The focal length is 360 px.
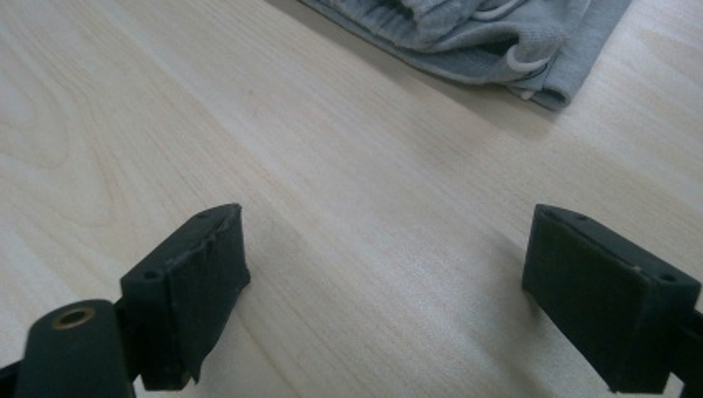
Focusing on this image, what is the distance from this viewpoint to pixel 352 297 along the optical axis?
0.10 metres

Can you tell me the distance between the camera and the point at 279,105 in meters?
0.13

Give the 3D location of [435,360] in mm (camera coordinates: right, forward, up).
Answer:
(22, 93, -42)

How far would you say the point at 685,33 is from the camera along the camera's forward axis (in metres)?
0.15

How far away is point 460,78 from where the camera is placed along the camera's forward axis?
0.13 metres

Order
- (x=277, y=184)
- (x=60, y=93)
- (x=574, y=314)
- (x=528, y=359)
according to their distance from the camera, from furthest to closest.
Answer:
(x=60, y=93), (x=277, y=184), (x=528, y=359), (x=574, y=314)

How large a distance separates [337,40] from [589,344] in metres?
0.13

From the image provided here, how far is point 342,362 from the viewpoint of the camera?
3.67 inches

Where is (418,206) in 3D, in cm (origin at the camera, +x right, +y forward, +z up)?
(2.1, 11.1, -0.2)

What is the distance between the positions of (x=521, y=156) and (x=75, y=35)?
182 mm

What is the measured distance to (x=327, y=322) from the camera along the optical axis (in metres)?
0.10

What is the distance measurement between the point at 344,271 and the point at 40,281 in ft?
0.29

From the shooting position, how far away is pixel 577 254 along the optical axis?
0.07 m

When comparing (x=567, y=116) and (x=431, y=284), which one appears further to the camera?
(x=567, y=116)

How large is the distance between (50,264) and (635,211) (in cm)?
17.7

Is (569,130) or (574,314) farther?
(569,130)

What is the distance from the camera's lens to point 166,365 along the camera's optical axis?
6.1 cm
